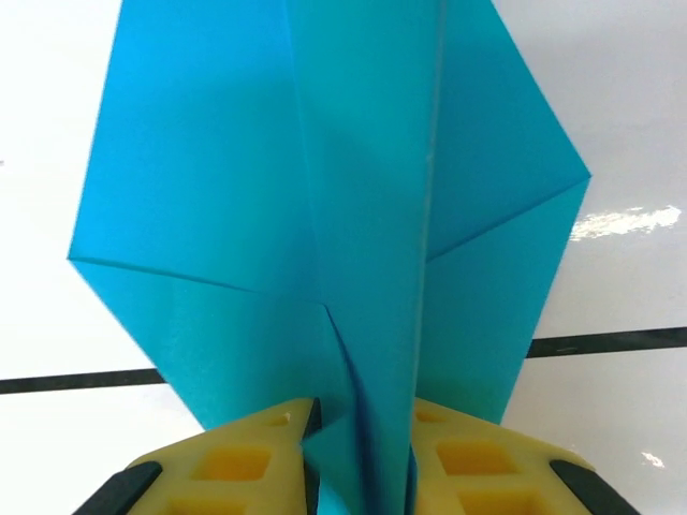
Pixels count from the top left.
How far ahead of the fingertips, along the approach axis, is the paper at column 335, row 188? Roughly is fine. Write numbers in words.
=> one centimetre
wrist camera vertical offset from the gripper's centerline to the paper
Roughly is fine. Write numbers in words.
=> up five centimetres
